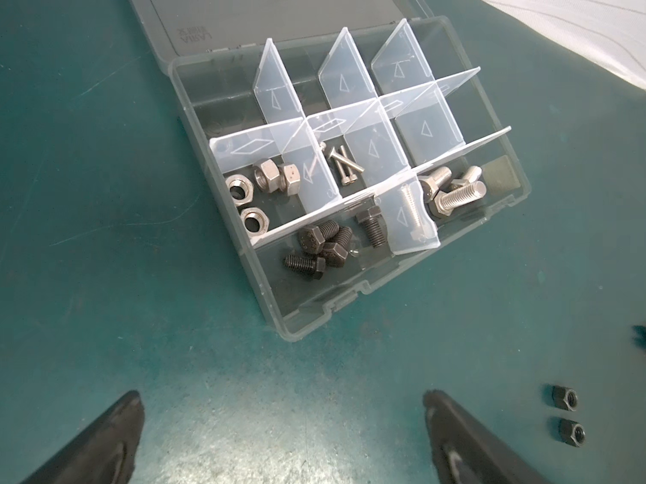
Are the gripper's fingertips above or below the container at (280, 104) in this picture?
below
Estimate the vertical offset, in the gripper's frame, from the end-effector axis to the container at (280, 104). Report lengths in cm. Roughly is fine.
up: 8
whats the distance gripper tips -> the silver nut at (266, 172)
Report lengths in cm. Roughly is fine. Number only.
17
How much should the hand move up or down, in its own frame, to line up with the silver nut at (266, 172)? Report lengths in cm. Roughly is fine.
up: 4
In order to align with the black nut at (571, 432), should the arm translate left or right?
right
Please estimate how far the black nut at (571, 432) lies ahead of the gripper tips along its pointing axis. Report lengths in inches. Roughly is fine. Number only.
5
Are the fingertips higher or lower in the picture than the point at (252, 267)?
lower
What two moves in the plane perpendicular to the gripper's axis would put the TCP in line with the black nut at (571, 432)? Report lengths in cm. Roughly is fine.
right: 30; down: 20
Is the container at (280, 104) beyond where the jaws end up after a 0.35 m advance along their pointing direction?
no
